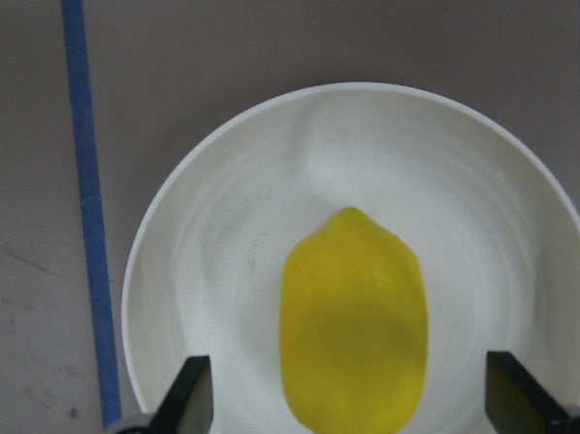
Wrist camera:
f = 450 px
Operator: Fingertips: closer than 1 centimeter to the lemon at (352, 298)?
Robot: no
